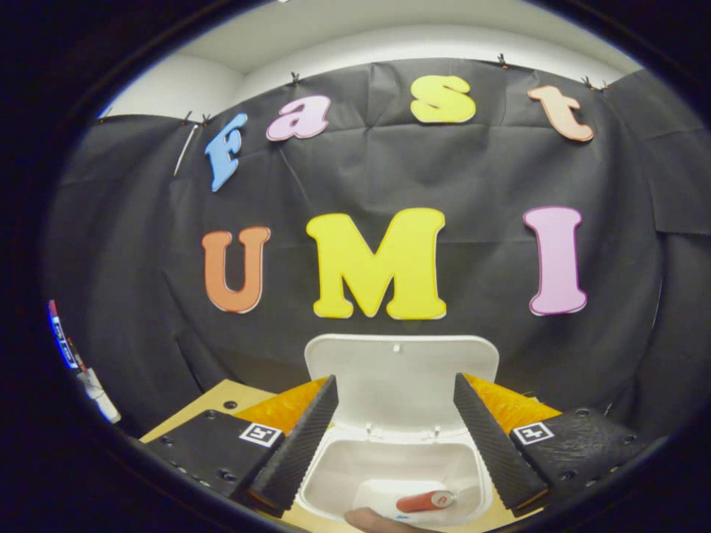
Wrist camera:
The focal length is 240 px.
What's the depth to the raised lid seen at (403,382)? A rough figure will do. Around 20 centimetres.
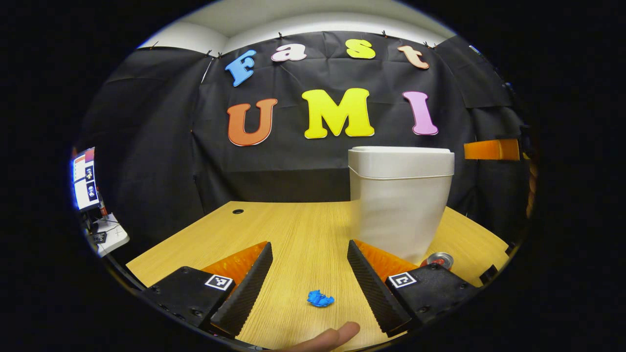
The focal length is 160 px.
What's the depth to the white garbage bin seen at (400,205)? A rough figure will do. Around 22 centimetres.
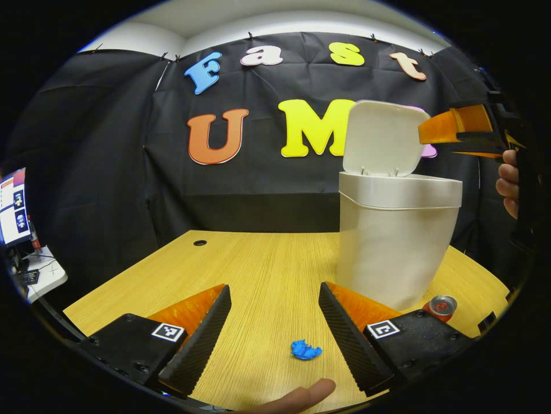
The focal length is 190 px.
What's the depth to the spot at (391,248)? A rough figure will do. Around 22 centimetres.
